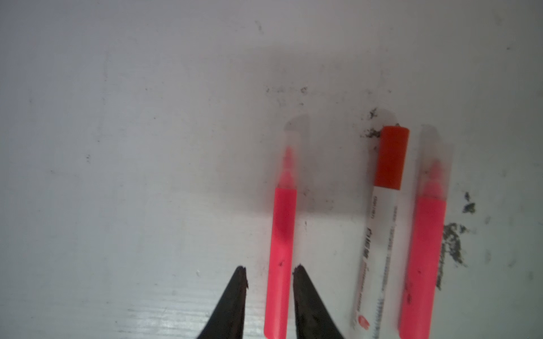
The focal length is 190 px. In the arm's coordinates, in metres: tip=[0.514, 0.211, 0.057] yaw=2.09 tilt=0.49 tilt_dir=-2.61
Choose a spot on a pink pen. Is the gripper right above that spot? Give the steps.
Pink pen: pixel (280, 234)
Spot straight below the gripper: (269, 248)
Error right in the image ≈ 0.009 m
Error up in the image ≈ 0.009 m
Image right, in the arm's axes = (cos(yaw), sin(yaw)) = (cos(2.09), sin(2.09)) = (-0.496, 0.868)
Image up, in the arm's axes = (-sin(yaw), cos(yaw)) = (-0.868, -0.496)
Move = error right · image right + error up · image up = 0.009 · (-0.496, 0.868) + 0.009 · (-0.868, -0.496) = (-0.012, 0.003) m
New position = tip + move = (0.514, 0.211) + (-0.012, 0.003) = (0.502, 0.214) m
Length of the move = √((-0.012)² + 0.003²) = 0.012 m
Lined up (within 0.02 m)? 0.012 < 0.02, so yes
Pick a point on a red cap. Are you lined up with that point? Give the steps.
Red cap: pixel (390, 158)
Spot straight below the gripper: (269, 248)
Error right in the image ≈ 0.079 m
Error up in the image ≈ 0.056 m
Image right, in the arm's axes = (cos(yaw), sin(yaw)) = (cos(2.09), sin(2.09)) = (-0.496, 0.868)
Image up, in the arm's axes = (-sin(yaw), cos(yaw)) = (-0.868, -0.496)
Move = error right · image right + error up · image up = 0.079 · (-0.496, 0.868) + 0.056 · (-0.868, -0.496) = (-0.088, 0.041) m
New position = tip + move = (0.514, 0.211) + (-0.088, 0.041) = (0.426, 0.252) m
Length of the move = √((-0.088)² + 0.041²) = 0.097 m
Lined up (within 0.02 m)? 0.097 ≥ 0.02, so no
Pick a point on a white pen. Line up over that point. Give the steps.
White pen: pixel (379, 249)
Spot straight below the gripper: (269, 248)
Error right in the image ≈ 0.071 m
Error up in the image ≈ 0.001 m
Image right, in the arm's axes = (cos(yaw), sin(yaw)) = (cos(2.09), sin(2.09)) = (-0.496, 0.868)
Image up, in the arm's axes = (-sin(yaw), cos(yaw)) = (-0.868, -0.496)
Move = error right · image right + error up · image up = 0.071 · (-0.496, 0.868) + 0.001 · (-0.868, -0.496) = (-0.036, 0.061) m
New position = tip + move = (0.514, 0.211) + (-0.036, 0.061) = (0.478, 0.272) m
Length of the move = √((-0.036)² + 0.061²) = 0.071 m
Lined up before moving (within 0.02 m)? 0.071 ≥ 0.02, so no
